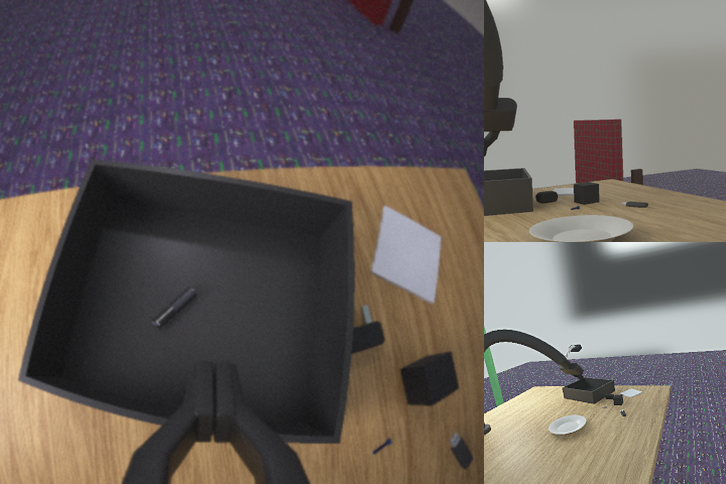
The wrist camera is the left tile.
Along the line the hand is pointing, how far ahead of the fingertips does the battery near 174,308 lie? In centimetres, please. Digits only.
11.3
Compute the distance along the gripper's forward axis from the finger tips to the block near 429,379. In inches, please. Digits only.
1.7
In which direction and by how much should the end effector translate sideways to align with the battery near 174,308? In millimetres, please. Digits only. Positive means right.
-29
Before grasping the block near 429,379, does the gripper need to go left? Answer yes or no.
no
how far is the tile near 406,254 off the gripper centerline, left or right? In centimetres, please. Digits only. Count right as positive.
21.8
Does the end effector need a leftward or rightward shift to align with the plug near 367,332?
right
